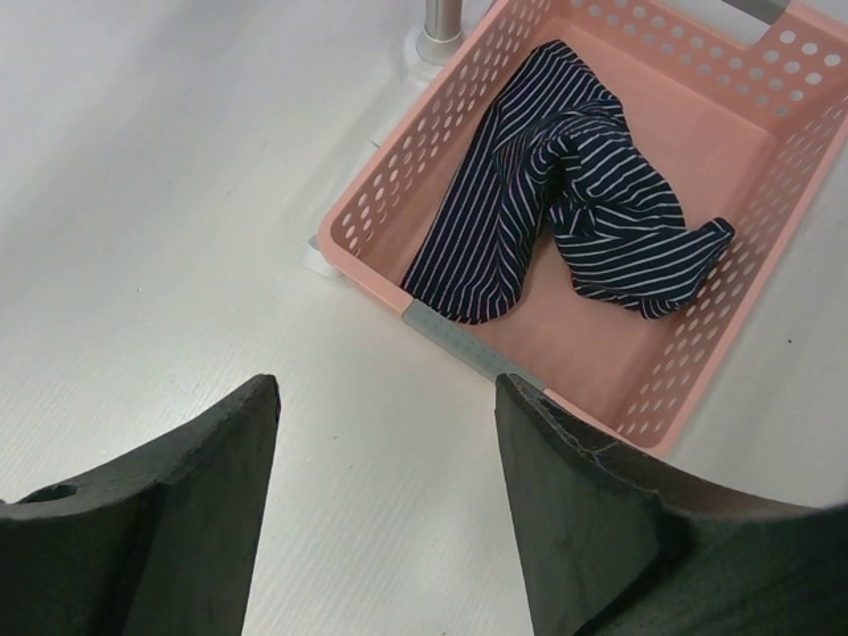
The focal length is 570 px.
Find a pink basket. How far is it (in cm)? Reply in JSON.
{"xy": [742, 111], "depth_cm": 40.8}
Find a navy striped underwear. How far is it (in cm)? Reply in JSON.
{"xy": [555, 171], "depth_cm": 32.3}
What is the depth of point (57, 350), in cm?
37.3
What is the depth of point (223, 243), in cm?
39.2
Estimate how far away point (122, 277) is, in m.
0.386
